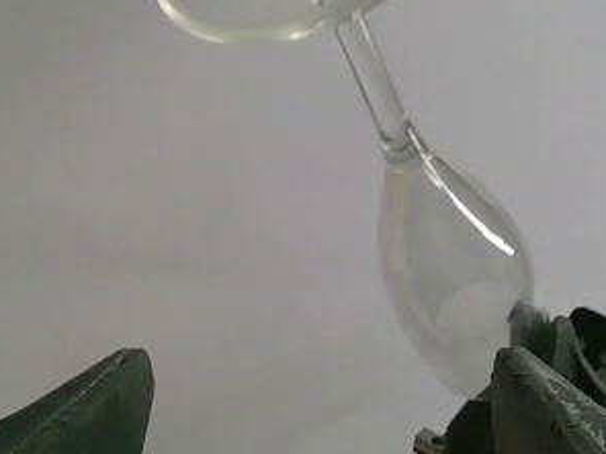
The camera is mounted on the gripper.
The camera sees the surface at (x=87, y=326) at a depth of 76.5 cm.
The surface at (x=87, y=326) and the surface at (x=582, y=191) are 48.1 cm apart.
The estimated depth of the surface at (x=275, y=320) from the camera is 75.0 cm.
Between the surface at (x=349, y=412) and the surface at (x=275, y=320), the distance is 11.2 cm.
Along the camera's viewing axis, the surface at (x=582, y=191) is 72.2 cm out.
